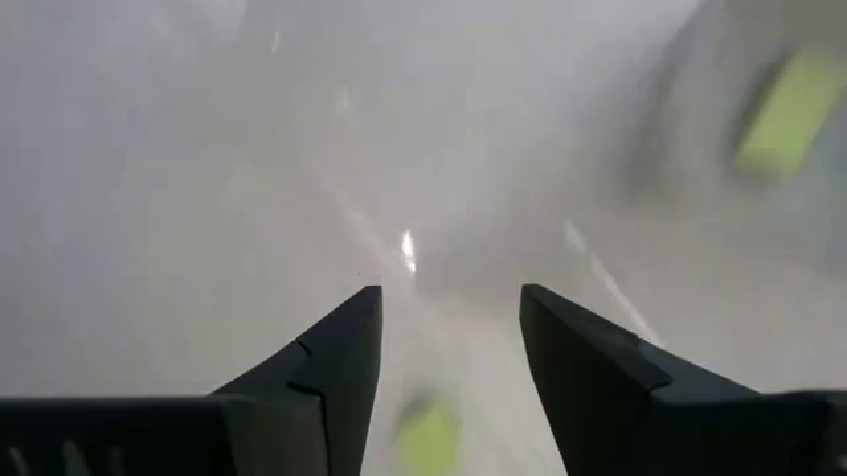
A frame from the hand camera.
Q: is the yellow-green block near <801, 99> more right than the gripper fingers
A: Yes.
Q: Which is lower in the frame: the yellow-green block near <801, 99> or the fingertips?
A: The fingertips.
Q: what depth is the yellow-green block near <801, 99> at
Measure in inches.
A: 9.1 inches.
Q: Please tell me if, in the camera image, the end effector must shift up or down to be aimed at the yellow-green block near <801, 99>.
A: Up.
